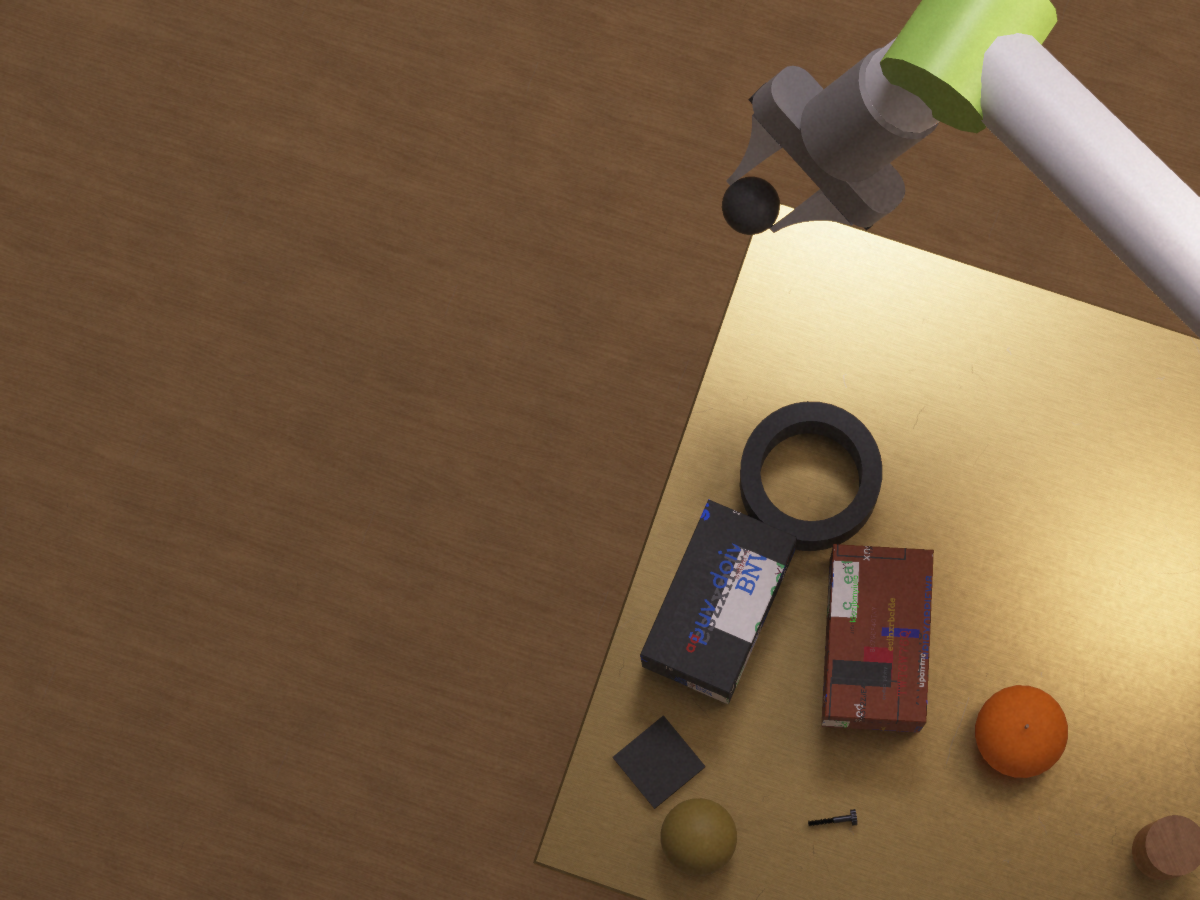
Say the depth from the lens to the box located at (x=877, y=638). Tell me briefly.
It's about 2.15 metres away.

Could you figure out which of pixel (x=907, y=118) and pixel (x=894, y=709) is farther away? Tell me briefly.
Pixel (x=894, y=709) is the farther one.

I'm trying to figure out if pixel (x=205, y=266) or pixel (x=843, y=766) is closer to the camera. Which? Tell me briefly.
That would be pixel (x=843, y=766).

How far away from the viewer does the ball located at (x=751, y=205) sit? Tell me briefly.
I'd say 1.99 metres.

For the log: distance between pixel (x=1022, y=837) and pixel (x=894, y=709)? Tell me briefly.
Best guess: 0.15 metres.

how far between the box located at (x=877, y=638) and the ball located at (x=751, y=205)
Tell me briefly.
Around 0.35 metres, point to point.

